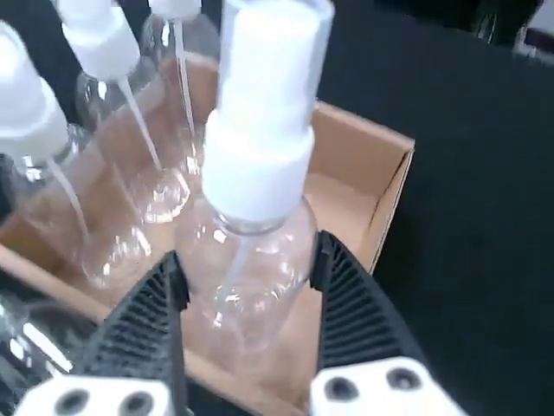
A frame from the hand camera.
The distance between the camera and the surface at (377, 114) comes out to 30 cm.
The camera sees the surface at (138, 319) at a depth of 10 cm.
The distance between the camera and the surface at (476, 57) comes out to 34 cm.
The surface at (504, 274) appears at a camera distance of 24 cm.
